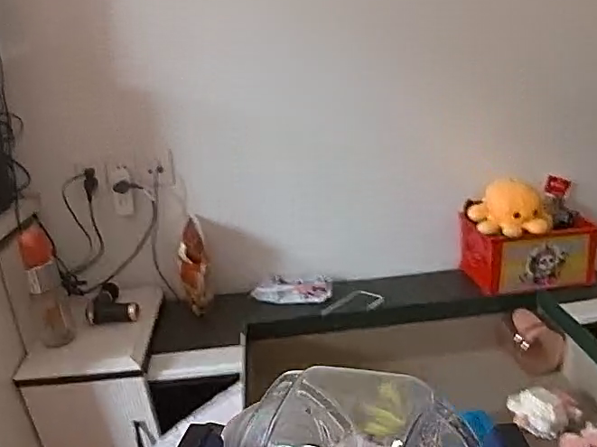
(1) Which half of the picture would contain the yellow plush toy at pixel <508, 209>, left or right, after a flip that keeps the left and right edges where they are?
Solution: right
(2) If only the right half of the picture were blacked out, would the box at pixel <559, 257> be mostly blacked out too?
Solution: yes
